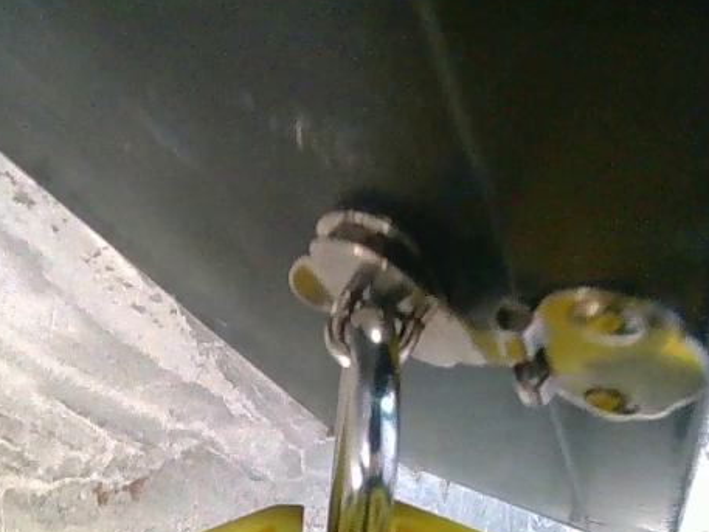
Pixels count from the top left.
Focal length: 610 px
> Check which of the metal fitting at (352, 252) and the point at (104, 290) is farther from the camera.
The point at (104, 290).
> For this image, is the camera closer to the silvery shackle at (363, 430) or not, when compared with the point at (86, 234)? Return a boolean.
True
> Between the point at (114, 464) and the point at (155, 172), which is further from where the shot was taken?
The point at (114, 464).
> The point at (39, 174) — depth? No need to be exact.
0.08m.
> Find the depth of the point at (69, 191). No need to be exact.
0.09m.
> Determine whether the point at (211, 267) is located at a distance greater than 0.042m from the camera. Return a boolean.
True
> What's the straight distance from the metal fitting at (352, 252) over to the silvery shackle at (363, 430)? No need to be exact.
0.02m.
